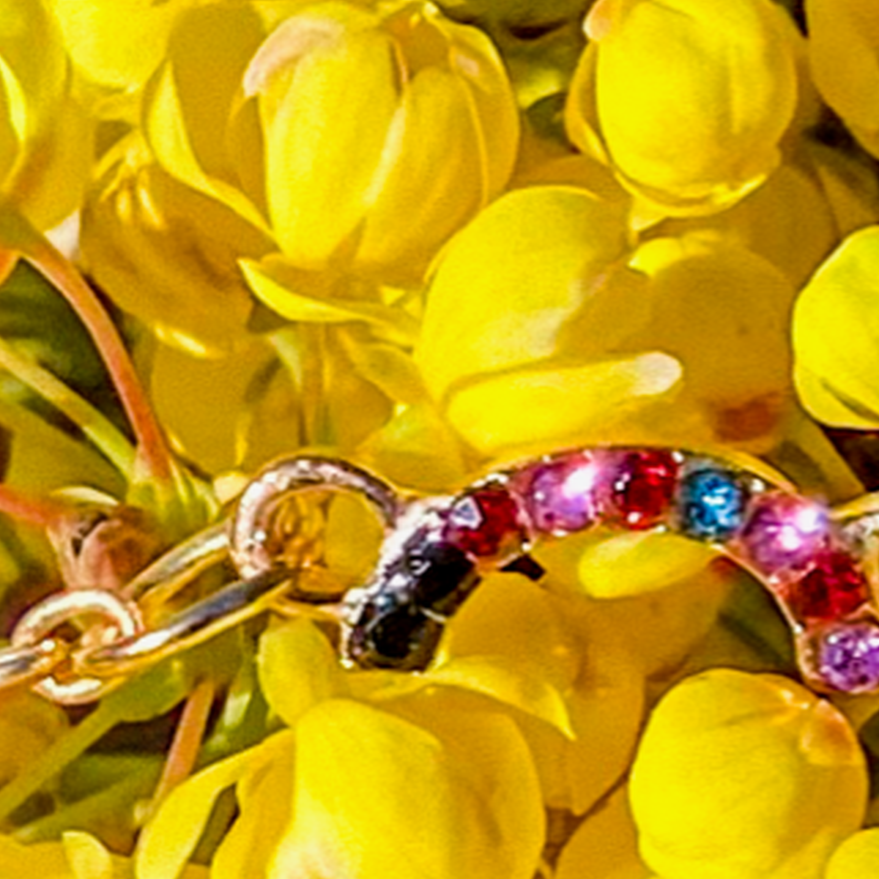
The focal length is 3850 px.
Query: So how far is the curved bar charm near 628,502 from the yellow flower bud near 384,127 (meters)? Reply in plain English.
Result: Straight-line distance, the curved bar charm near 628,502 to the yellow flower bud near 384,127: 0.010 m.
